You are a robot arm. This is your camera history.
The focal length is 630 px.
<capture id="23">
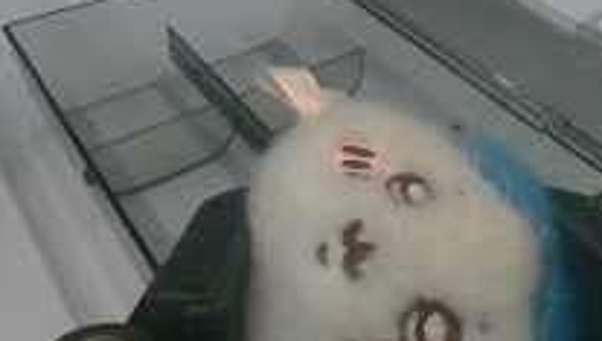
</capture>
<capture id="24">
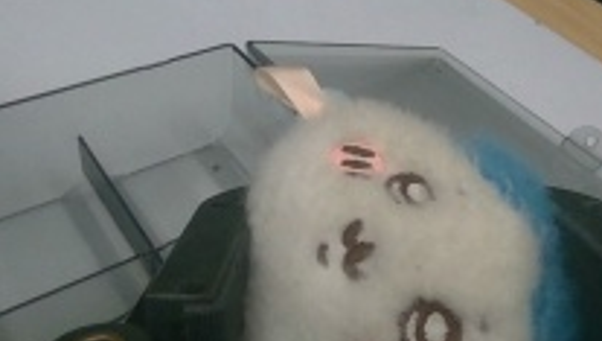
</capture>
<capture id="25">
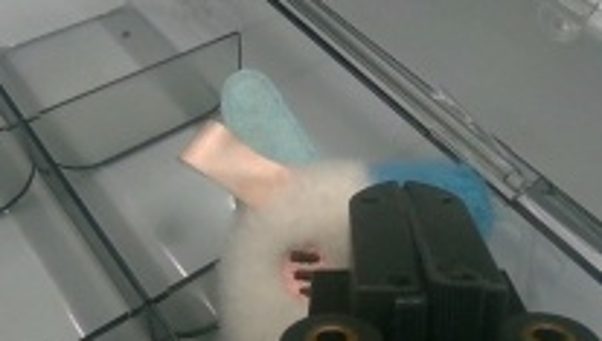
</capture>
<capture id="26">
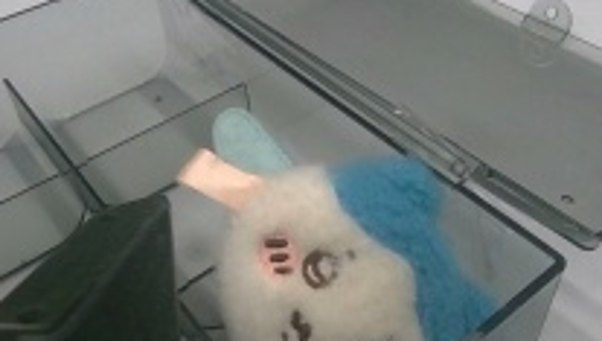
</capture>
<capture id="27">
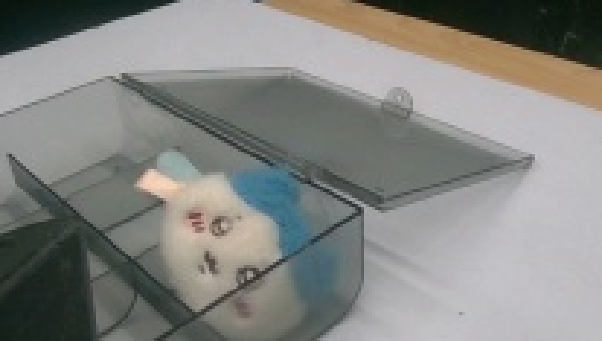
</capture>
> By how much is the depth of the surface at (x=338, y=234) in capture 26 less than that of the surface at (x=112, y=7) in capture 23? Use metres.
0.126 meters
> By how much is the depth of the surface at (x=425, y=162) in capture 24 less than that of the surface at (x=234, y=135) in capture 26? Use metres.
0.082 meters
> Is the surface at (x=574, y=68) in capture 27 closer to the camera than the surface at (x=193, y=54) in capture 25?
no
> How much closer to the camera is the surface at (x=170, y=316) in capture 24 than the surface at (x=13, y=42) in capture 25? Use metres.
0.142 meters
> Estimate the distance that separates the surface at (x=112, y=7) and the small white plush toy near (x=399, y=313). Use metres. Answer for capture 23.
about 0.222 meters
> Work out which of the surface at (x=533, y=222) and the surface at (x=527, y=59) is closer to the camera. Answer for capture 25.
the surface at (x=533, y=222)
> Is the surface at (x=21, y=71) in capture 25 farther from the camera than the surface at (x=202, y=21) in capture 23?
no
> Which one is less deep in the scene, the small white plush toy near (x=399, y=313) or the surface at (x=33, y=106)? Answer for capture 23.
the small white plush toy near (x=399, y=313)
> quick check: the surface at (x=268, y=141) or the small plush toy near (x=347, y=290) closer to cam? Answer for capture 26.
the small plush toy near (x=347, y=290)
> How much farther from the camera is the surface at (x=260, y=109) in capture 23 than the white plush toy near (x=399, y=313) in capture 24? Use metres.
0.171 meters
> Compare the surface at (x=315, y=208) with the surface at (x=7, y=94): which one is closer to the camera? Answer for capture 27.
the surface at (x=315, y=208)
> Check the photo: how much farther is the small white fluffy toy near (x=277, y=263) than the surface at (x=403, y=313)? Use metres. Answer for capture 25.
about 0.031 meters
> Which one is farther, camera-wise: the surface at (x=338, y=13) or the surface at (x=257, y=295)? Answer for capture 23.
the surface at (x=338, y=13)
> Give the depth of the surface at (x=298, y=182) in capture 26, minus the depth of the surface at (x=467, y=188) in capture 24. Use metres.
0.065 meters
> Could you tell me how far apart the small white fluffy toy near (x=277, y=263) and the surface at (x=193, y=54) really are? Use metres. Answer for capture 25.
about 0.085 meters
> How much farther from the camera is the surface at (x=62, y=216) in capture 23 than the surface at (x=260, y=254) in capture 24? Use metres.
0.158 meters
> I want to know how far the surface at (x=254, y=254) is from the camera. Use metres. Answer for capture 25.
about 0.098 meters
